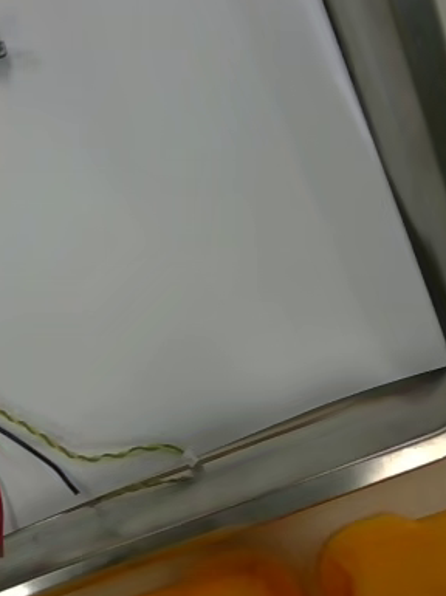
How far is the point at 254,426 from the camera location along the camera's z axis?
0.23 m

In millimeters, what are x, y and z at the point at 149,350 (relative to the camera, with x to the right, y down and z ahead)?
(-27, 20, 225)

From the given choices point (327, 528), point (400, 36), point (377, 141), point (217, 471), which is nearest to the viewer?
point (400, 36)

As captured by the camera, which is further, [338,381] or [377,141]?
[338,381]

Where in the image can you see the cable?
(2,431)

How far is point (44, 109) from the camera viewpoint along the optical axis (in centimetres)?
20.5

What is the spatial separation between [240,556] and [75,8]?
212mm

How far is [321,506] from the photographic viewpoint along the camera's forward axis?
244 mm

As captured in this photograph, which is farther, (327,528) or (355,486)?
(327,528)

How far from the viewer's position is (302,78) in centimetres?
20.2

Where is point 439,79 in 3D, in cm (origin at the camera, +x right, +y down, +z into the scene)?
(6.0, -6.1, 17.3)

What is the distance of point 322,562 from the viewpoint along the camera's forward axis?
24.5cm

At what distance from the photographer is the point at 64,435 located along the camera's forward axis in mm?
234

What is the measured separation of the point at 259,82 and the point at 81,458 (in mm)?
152

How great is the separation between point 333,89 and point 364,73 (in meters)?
0.01

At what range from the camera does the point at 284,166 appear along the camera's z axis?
0.21 metres

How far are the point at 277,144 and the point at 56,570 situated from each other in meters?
0.17

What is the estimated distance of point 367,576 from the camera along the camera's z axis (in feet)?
0.70
